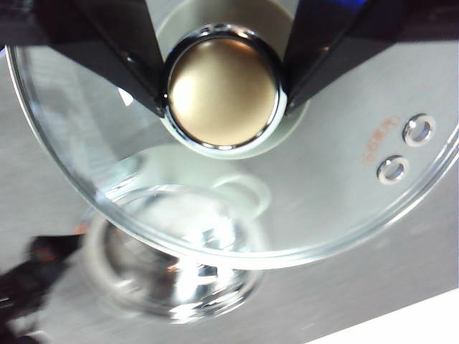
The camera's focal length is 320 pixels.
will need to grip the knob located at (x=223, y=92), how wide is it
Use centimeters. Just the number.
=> 4.5
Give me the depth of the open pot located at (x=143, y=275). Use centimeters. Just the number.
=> 50.5
